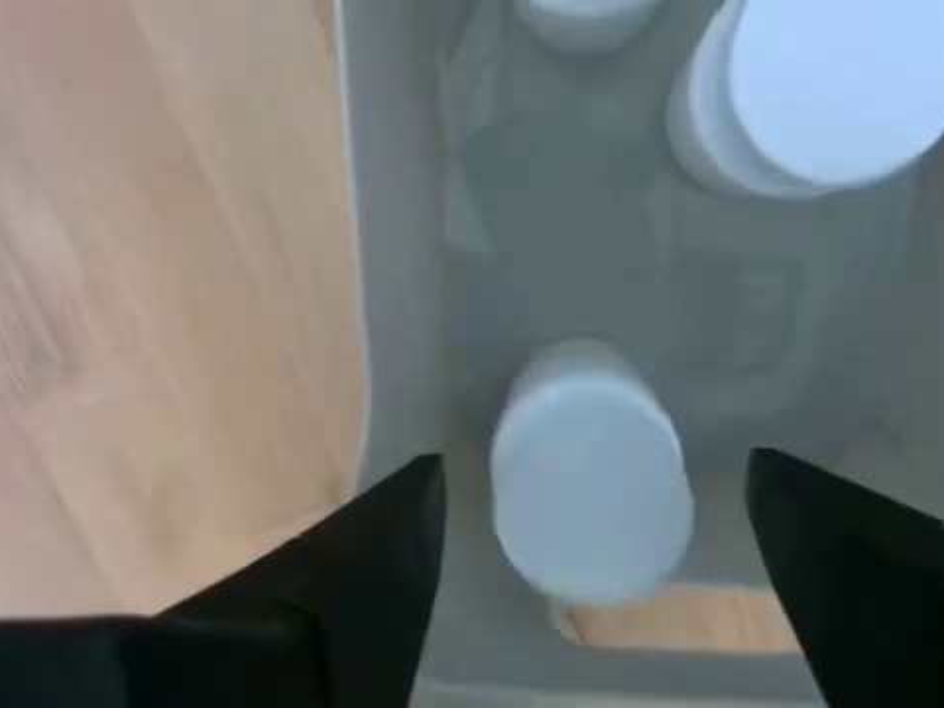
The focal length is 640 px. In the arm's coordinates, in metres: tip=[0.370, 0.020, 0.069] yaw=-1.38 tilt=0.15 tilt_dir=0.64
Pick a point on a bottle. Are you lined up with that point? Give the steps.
Bottle: at (587, 490)
Going straight down, the gripper lands at: (593, 471)
Gap right in the picture ~ -0.001 m
Gap up in the picture ~ -0.002 m
Picture right, in the arm's axes = (cos(yaw), sin(yaw)) = (cos(-1.38), sin(-1.38)) = (0.190, -0.982)
Picture up, in the arm's axes = (-sin(yaw), cos(yaw)) = (0.982, 0.190)
Move = gap right * picture right + gap up * picture up = -0.001 * (0.190, -0.982) + (-0.002) * (0.982, 0.190) = (-0.002, 0.001) m
New position = tip + move = (0.370, 0.020) + (-0.002, 0.001) = (0.368, 0.021) m
Distance to move = sqrt((-0.002)**2 + 0.001**2) = 0.002 m
Lined up (within 0.02 m)? 0.002 < 0.02, so yes
